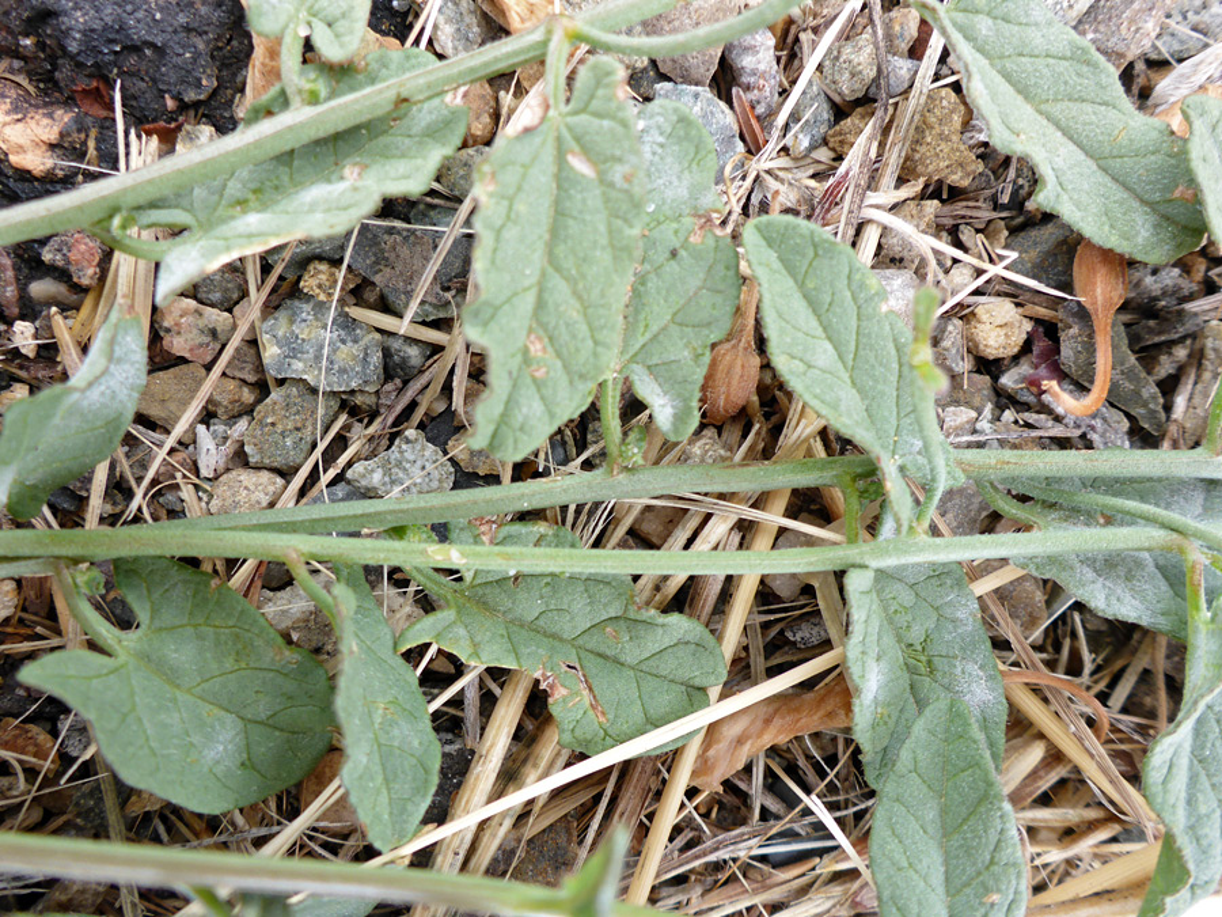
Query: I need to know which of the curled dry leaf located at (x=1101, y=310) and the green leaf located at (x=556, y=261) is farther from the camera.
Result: Checking the curled dry leaf located at (x=1101, y=310) against the green leaf located at (x=556, y=261), the farther from the camera turns out to be the curled dry leaf.
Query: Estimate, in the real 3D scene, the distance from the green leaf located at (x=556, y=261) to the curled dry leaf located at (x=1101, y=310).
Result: The segment joining the green leaf located at (x=556, y=261) and the curled dry leaf located at (x=1101, y=310) has a length of 5.4 cm.
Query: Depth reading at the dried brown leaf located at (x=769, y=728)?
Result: The depth at the dried brown leaf located at (x=769, y=728) is 9.6 cm.
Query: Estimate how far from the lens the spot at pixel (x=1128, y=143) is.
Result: The spot at pixel (x=1128, y=143) has a depth from the camera of 8.8 cm.
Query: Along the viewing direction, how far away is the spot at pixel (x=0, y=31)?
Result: Along the camera's viewing axis, the spot at pixel (x=0, y=31) is 8.5 cm out.
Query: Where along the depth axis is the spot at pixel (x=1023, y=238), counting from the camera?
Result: From where the picture was taken, the spot at pixel (x=1023, y=238) is about 10.0 cm away.
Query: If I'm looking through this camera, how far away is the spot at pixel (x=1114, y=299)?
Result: Relative to the camera, the spot at pixel (x=1114, y=299) sits at a depth of 9.7 cm.
